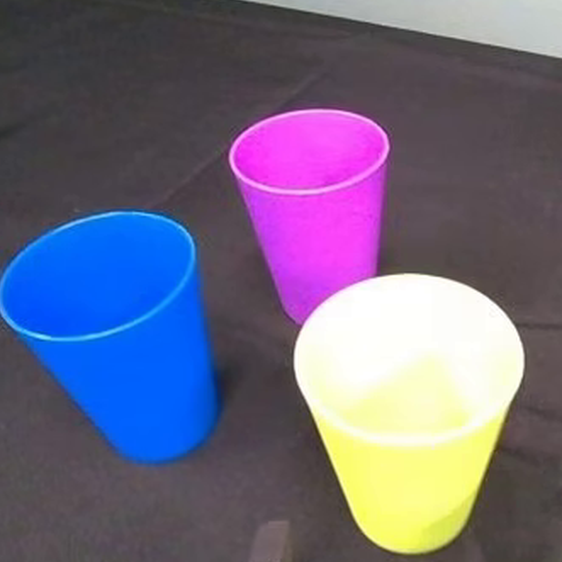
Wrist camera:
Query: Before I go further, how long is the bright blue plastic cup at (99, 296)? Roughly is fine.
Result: roughly 9 cm
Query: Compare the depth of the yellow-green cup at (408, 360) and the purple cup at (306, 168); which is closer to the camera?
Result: the yellow-green cup
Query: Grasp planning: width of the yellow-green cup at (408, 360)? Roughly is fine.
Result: roughly 6 cm
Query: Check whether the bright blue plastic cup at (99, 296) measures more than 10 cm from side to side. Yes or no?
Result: no
